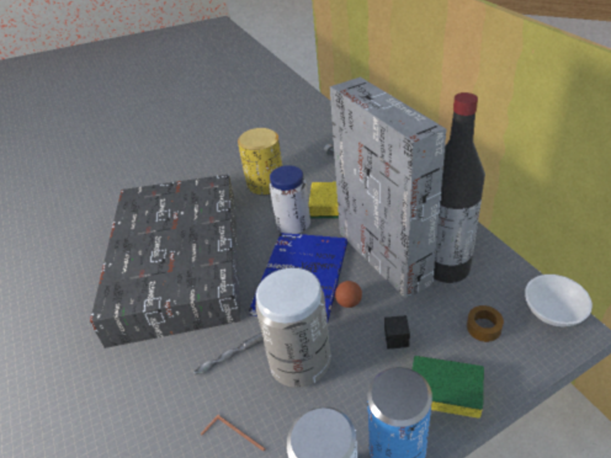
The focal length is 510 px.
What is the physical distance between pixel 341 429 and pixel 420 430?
83mm

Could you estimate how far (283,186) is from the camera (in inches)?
32.65

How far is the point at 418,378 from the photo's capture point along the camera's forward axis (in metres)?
0.530

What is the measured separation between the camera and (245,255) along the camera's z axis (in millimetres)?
875

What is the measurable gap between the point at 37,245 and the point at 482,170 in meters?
0.758

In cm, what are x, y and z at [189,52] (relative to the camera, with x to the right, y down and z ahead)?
(-34.6, -53.7, 156.8)

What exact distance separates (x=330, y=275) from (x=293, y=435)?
331 mm

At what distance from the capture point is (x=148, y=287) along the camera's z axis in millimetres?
760

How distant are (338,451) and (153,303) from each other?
360 millimetres

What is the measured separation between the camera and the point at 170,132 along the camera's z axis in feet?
3.966

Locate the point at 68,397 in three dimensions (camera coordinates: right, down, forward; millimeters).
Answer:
(-299, 213, 712)

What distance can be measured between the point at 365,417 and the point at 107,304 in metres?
0.380

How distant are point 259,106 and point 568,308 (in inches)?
33.91

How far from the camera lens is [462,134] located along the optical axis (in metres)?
0.628

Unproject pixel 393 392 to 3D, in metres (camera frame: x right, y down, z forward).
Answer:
(0.091, 0.166, 0.522)

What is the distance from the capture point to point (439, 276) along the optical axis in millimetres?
778

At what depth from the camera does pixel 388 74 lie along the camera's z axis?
63.54 inches

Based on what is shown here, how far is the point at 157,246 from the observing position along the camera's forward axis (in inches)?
32.41
